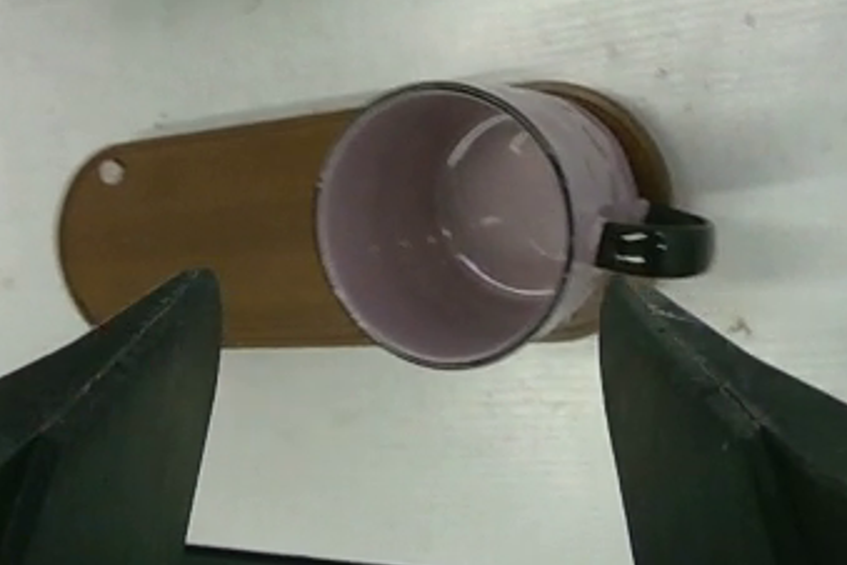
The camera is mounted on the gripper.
<question>If the gripper were to line up with the brown wooden tray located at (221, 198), would it shift left or right?
(A) right
(B) left</question>
<answer>(B) left</answer>
<question>What distance along the pointing axis separates the jaws from the brown wooden tray?
(A) 0.325 m
(B) 0.197 m
(C) 0.119 m
(D) 0.072 m</question>
<answer>(B) 0.197 m</answer>
<question>how far forward along the gripper's pointing direction is the mug located at (475, 211) relative to the finger tips
(A) 0.337 m
(B) 0.156 m</question>
<answer>(B) 0.156 m</answer>
<question>left or right of the gripper, the mug located at (475, 211)?
(A) right
(B) left</question>
<answer>(A) right</answer>
